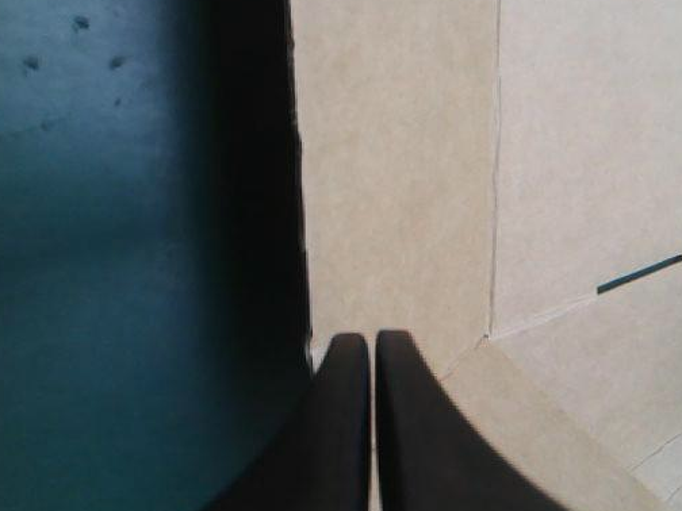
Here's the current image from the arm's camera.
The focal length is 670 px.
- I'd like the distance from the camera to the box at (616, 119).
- 10.0 in.
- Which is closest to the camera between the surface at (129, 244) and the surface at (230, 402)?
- The surface at (129, 244).
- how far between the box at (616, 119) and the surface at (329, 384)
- 8.0 in.
